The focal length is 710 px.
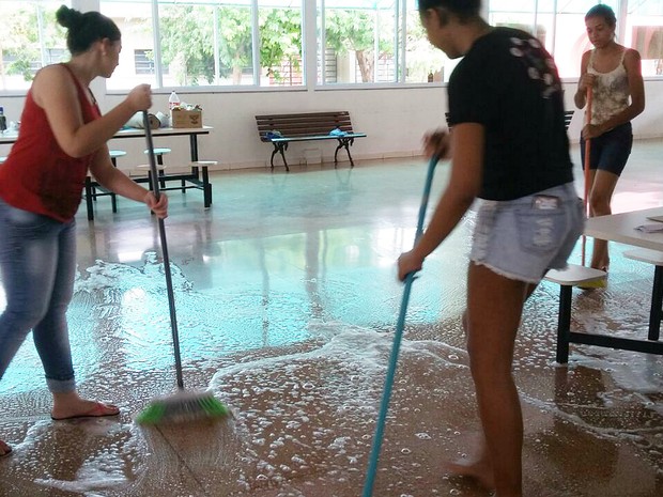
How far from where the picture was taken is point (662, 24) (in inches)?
523

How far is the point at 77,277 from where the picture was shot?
448 centimetres

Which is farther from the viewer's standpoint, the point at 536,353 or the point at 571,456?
the point at 536,353

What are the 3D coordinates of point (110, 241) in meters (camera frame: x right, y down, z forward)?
(-1.71, -0.06, 5.50)

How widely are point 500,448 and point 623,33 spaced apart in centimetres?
1296

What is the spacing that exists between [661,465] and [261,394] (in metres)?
1.45

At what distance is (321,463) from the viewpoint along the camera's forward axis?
7.59 ft

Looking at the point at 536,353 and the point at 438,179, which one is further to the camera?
the point at 438,179

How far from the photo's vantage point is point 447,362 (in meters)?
3.11

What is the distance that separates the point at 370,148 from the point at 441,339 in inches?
303

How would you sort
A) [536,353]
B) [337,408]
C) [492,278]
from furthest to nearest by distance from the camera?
[536,353] > [337,408] > [492,278]

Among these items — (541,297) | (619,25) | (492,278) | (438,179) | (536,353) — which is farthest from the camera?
(619,25)

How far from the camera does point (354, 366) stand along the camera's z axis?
10.1 feet

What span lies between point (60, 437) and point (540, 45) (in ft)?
6.63

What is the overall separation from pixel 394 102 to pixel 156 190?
8.71 meters

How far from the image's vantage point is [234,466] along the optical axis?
230 centimetres

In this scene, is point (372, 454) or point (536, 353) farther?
point (536, 353)

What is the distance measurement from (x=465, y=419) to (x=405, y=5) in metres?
9.22

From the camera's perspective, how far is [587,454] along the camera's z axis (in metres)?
2.35

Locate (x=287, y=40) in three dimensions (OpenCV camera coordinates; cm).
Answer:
(-63, -296, 1006)

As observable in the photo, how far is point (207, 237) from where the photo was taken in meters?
5.59

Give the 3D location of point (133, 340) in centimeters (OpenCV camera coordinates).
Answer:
(-96, 44, 343)

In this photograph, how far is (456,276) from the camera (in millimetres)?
4461
